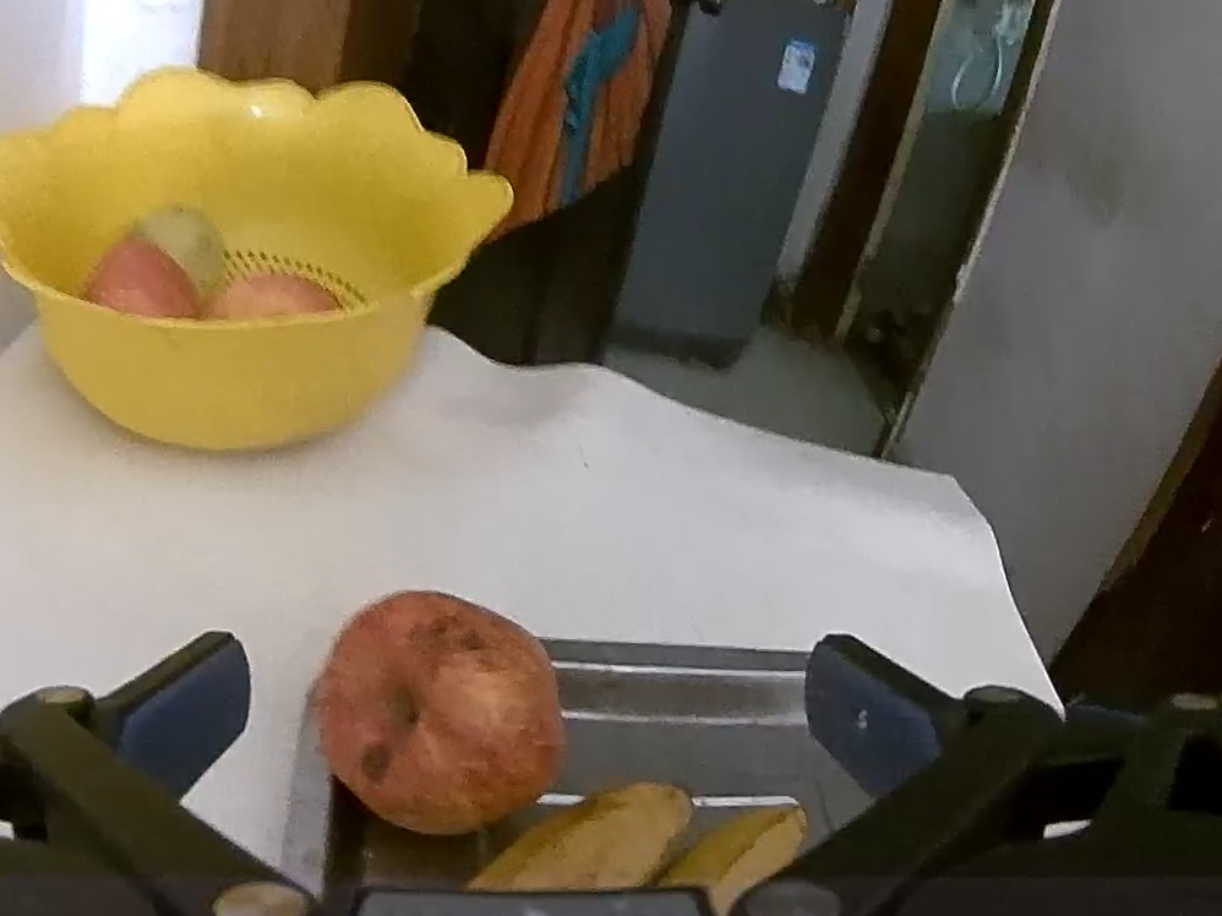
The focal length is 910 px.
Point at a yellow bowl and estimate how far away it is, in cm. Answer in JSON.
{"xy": [332, 190], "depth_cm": 42.5}
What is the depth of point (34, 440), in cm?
33.1
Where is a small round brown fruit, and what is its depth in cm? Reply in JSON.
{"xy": [434, 698], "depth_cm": 20.7}
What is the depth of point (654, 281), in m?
1.819
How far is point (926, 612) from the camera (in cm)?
36.6
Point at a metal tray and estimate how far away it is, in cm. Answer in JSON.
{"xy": [713, 720], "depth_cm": 28.3}
